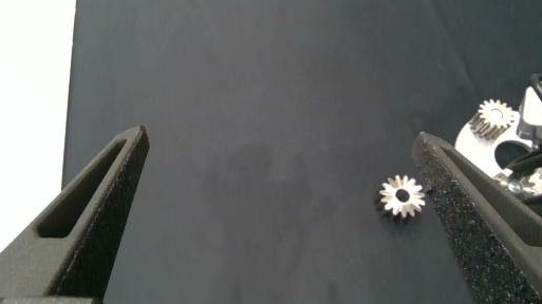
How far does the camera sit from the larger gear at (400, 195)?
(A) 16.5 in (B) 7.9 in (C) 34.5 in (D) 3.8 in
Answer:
(A) 16.5 in
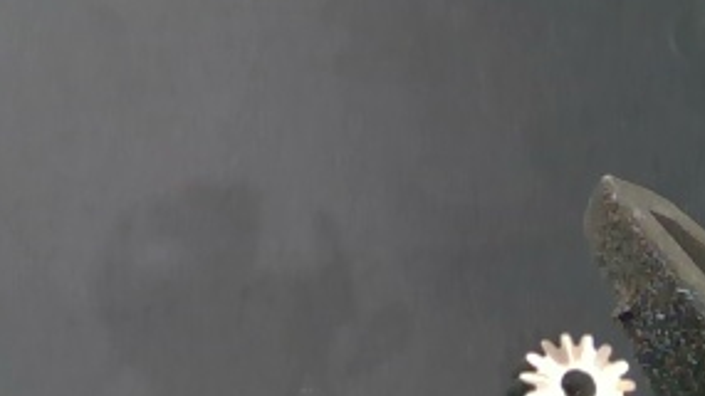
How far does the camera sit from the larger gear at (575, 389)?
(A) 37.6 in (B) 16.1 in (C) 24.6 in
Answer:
(B) 16.1 in
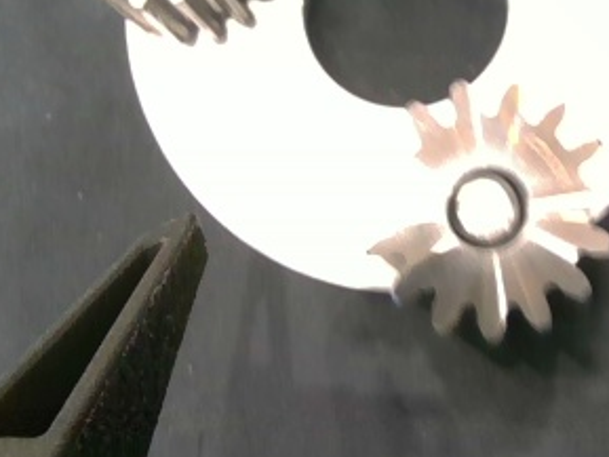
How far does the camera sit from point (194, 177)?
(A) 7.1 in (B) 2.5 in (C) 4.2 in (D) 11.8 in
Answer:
(A) 7.1 in
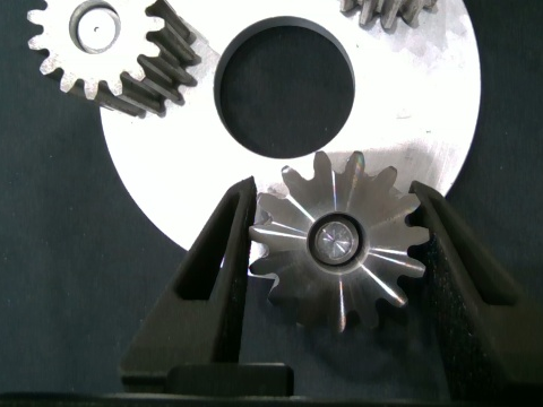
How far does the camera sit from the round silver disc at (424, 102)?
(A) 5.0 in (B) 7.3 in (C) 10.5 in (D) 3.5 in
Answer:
(A) 5.0 in
